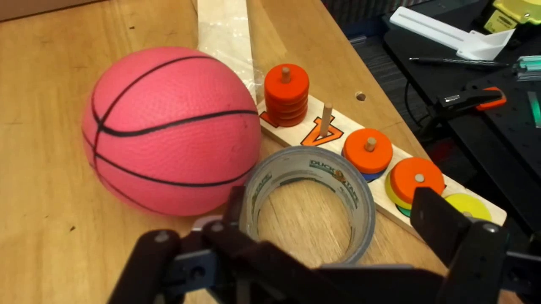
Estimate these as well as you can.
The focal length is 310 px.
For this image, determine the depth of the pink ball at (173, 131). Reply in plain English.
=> Relative to the camera, the pink ball at (173, 131) sits at a depth of 16.6 centimeters.
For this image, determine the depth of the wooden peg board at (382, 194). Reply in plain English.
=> Relative to the camera, the wooden peg board at (382, 194) sits at a depth of 24.3 centimeters.
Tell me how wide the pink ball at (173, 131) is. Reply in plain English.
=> A gripper closing on the pink ball at (173, 131) needs an opening of about 10.7 centimeters.
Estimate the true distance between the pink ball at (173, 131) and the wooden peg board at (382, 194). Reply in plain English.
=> The pink ball at (173, 131) and the wooden peg board at (382, 194) sit about 16.5 centimeters from each other.
